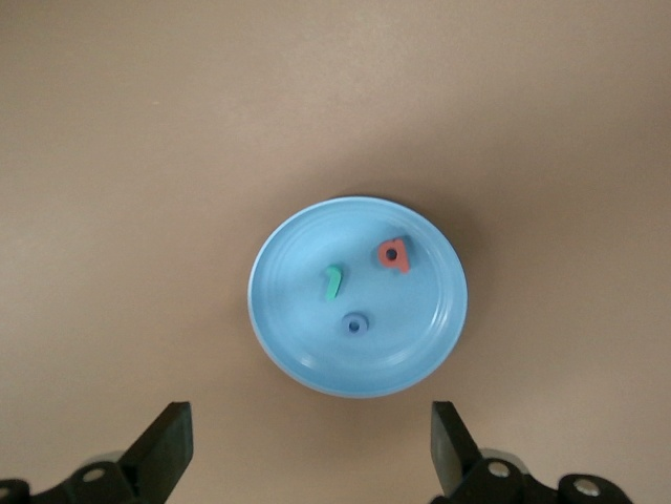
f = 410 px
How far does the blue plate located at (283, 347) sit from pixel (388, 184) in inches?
~7.2 inches.
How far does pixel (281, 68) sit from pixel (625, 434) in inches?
~19.7 inches.
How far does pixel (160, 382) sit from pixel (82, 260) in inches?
~5.9 inches.
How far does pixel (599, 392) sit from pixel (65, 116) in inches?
~22.6 inches.
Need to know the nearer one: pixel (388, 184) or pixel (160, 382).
Pixel (388, 184).
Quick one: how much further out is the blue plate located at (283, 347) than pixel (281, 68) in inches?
~2.4 inches.
